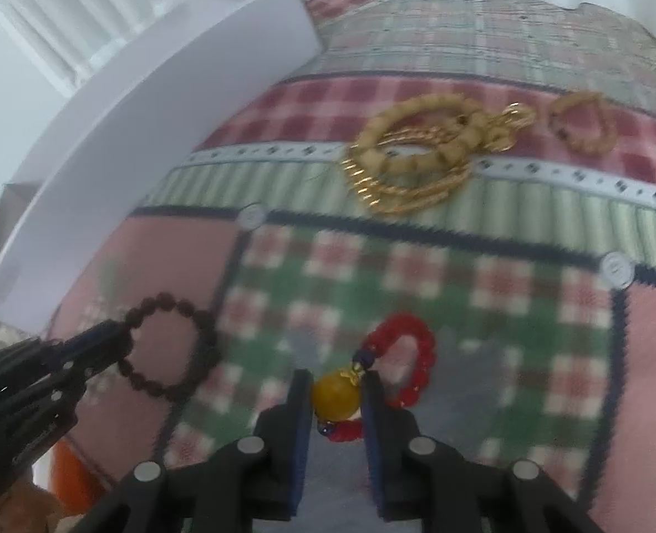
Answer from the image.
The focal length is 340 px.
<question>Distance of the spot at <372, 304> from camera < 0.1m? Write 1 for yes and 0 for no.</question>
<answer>0</answer>
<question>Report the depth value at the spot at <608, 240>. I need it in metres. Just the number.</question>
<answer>0.150</answer>
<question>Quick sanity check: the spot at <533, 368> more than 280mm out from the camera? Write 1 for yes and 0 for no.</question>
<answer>0</answer>
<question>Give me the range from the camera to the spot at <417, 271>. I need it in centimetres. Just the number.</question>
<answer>18.6</answer>
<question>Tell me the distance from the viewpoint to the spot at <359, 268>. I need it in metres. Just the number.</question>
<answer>0.199</answer>
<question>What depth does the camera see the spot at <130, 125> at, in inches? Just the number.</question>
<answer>9.9</answer>
